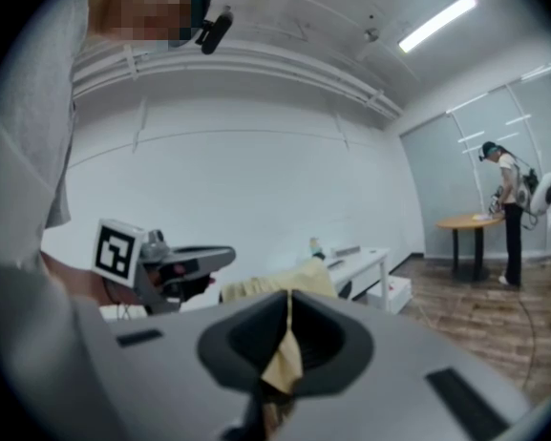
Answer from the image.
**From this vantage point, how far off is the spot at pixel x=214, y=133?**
The depth is 1.25 metres.

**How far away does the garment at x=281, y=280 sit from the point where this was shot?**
Roughly 0.29 metres from the viewpoint.

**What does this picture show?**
A wide-angle view over a gripper holding yellowish cloth at a pale table, with another handheld device at the left and a person standing by a round wooden table in the background of a white room.

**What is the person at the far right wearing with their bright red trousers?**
The trousers are black, not red; the top is light-coloured.

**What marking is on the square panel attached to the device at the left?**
It has a black-and-white blocky square pattern, like a fiducial marker.

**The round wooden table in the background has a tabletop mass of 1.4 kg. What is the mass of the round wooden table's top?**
The tabletop has a mass of 1.4 kg.

